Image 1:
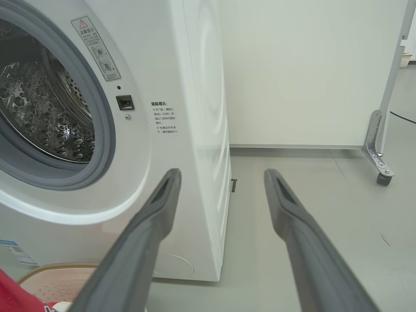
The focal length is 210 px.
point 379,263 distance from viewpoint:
47.6 cm
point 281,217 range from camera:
8.5 cm
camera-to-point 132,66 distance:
25.8 cm
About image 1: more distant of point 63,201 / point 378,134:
Point 378,134
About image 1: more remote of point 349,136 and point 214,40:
Point 349,136
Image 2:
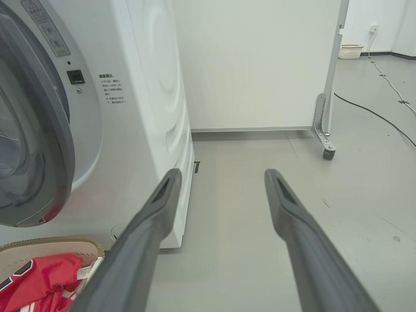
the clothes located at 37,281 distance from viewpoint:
40.4 cm
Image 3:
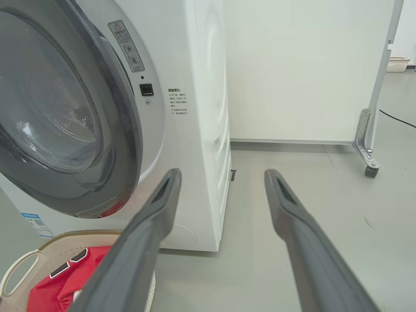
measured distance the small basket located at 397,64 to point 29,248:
336.2 cm
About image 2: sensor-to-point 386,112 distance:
116.4 cm
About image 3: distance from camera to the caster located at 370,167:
76.5 cm
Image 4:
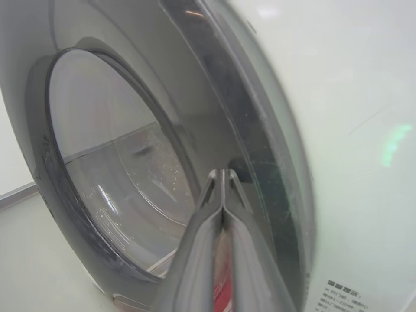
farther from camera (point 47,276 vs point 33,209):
Point 33,209
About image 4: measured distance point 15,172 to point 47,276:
49.3 cm
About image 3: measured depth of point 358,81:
78.6 cm
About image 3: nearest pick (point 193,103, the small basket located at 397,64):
Point 193,103
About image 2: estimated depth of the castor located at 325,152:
82.7 cm
